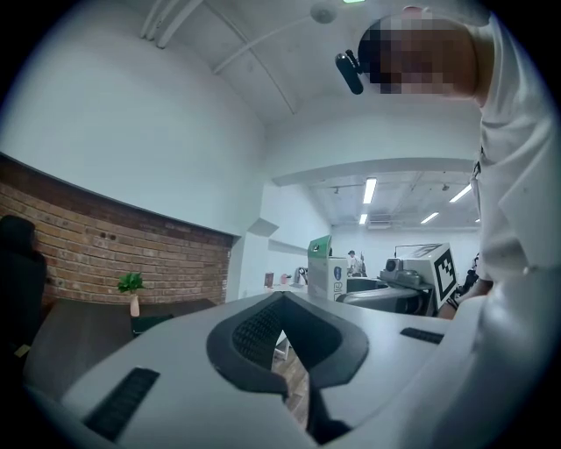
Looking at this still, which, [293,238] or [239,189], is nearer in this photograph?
[239,189]

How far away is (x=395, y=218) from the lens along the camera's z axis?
3.862m

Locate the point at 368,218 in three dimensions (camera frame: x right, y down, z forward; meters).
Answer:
(3.313, -0.250, 4.429)

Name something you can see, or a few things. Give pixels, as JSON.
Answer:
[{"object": "bandages", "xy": [323, 267]}]

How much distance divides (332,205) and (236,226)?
11.503ft

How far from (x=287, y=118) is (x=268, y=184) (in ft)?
3.939

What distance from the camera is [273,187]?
1.525m

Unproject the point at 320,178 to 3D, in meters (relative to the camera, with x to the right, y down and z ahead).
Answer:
(0.450, -0.529, 1.406)

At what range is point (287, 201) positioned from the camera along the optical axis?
2229mm

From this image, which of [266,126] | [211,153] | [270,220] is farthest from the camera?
[266,126]

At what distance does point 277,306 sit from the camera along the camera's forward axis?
3.76 inches

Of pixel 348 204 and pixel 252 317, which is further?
pixel 348 204

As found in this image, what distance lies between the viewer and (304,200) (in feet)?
9.620

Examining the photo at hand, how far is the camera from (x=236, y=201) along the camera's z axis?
1.300 meters

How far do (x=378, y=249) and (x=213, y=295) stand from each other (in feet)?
17.023

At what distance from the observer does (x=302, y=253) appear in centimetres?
303.6

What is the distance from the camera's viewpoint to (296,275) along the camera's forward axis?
268.9 centimetres

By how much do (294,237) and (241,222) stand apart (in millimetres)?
1231
